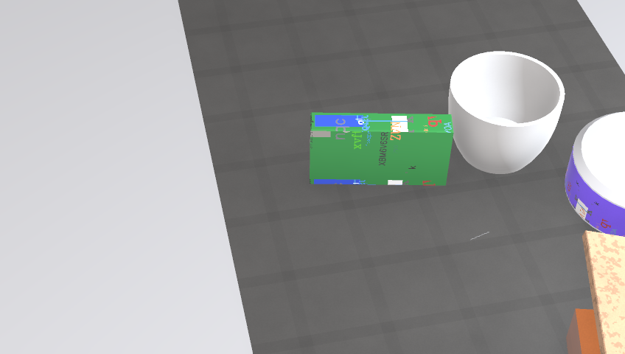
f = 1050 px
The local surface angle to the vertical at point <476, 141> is 6 degrees.
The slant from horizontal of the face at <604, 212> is 90 degrees.
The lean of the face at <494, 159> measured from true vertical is 14 degrees.
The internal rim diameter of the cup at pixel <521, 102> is 2.5 inches.
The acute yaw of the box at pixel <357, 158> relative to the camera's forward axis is 90 degrees.
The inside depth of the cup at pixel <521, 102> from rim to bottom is 1.8 inches.
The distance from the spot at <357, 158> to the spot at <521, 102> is 4.7 inches.
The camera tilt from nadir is 44 degrees.
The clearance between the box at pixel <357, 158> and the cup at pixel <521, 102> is 0.2 inches.
